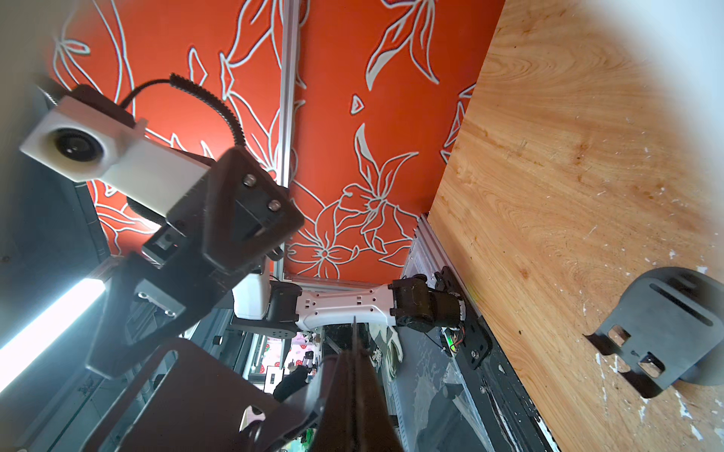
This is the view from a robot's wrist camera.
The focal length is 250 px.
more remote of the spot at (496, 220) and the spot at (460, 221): the spot at (460, 221)
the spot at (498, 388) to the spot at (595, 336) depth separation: 14.1 cm
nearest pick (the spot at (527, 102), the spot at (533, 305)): the spot at (533, 305)
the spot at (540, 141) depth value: 38.4 cm
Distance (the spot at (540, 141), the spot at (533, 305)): 22.7 cm
